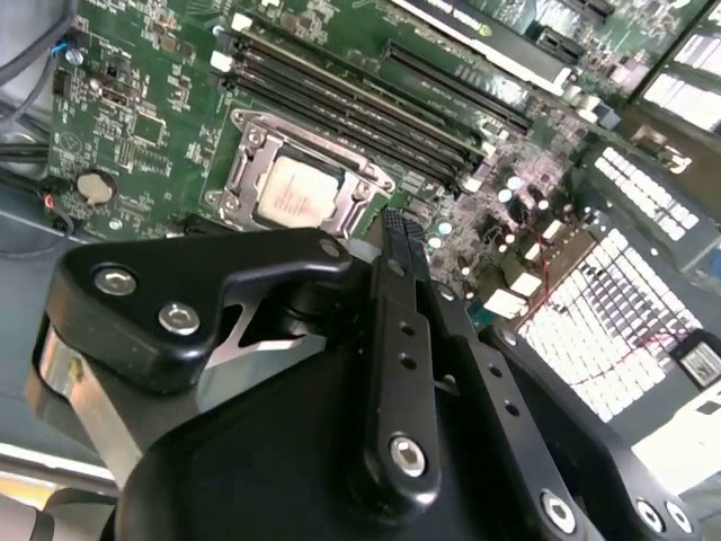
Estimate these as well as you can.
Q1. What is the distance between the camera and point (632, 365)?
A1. 19.8 cm

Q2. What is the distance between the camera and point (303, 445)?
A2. 6.5 cm

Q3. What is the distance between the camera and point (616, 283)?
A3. 23.1 cm

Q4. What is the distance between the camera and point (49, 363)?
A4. 7.7 cm

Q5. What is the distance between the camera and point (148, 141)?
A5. 25.8 cm

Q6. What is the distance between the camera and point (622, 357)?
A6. 20.6 cm

